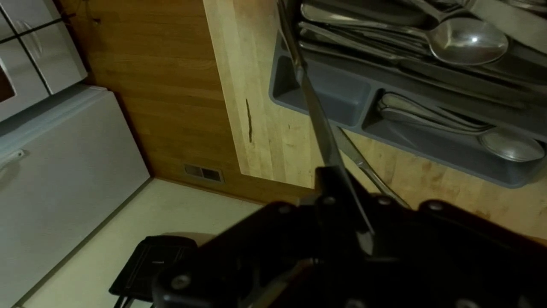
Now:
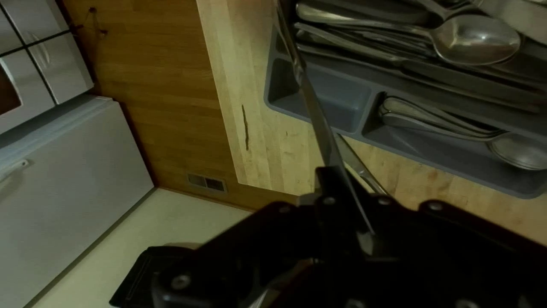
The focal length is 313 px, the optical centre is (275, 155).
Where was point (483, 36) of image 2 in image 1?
[474, 38]
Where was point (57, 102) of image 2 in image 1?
[51, 92]
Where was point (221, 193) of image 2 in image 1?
[218, 183]
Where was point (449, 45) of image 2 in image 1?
[444, 46]
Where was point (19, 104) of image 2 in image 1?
[12, 94]
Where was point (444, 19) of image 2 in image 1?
[439, 22]
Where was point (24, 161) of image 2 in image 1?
[20, 152]
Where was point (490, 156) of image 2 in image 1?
[480, 148]
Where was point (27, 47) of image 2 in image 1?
[19, 36]
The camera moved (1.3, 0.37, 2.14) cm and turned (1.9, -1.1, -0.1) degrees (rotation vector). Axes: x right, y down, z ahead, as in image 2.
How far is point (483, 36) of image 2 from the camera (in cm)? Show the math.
Match in image 1: (474, 38)
Lens distortion: small
Without the rotation = (474, 38) rotated by (-1.9, 1.1, 0.1) degrees = (480, 49)
Disparity in y = 49 - 36 = 13 px
Pixels from centre = 49 - 155 = -106 px
Depth = (focal length * move down - pixels from centre * move ahead) / disparity = (313 * 0.37 - (-106) * 2.14) / 13 = (115.81 - (-226.84)) / 13 = 342.65 / 13 = 26.4 cm
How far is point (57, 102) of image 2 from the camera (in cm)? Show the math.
Match in image 1: (51, 92)
Lens distortion: small
Without the rotation = (51, 92) rotated by (-1.9, 1.1, 0.1) degrees = (61, 103)
Disparity in x = 61 - 57 = 4 px, too small to triangulate
Depth: about 185.5 cm
